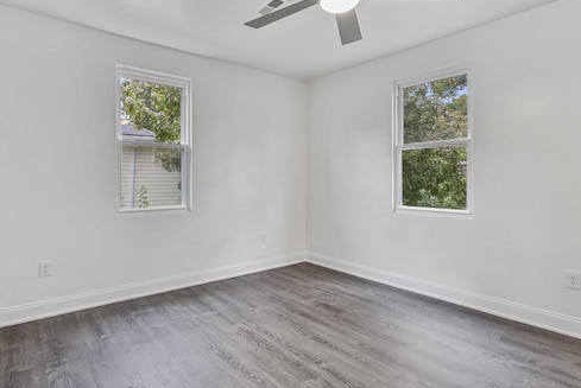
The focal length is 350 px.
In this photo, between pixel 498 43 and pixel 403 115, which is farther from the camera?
pixel 403 115

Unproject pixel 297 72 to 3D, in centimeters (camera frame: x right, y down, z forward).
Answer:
(8, -158, 451)

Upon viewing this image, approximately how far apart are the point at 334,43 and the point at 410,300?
2.65 meters

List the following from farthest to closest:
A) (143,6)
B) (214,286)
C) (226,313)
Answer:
1. (214,286)
2. (226,313)
3. (143,6)

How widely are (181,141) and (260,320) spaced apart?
201 cm

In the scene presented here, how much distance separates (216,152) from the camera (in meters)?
3.95

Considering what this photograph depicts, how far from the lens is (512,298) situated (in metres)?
3.19

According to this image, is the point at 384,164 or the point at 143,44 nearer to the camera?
the point at 143,44

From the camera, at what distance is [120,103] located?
3.20m

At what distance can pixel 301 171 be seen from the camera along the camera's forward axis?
4927mm

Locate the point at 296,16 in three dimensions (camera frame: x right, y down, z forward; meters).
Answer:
(0.04, -1.51, 2.90)

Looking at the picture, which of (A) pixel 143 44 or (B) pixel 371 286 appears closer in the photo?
(A) pixel 143 44

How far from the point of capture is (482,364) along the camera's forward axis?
2420mm

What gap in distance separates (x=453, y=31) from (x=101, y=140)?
3429 mm

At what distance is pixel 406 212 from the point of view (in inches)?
154

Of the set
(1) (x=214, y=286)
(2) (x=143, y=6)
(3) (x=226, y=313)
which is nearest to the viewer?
(2) (x=143, y=6)

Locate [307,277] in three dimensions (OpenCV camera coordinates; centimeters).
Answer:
(18, 98, 425)

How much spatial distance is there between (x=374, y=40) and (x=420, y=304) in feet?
8.47

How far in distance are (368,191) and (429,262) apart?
999 mm

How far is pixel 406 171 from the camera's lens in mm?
3944

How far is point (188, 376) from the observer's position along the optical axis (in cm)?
211

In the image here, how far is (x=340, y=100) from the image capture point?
449 centimetres

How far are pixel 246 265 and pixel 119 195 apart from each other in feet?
5.81
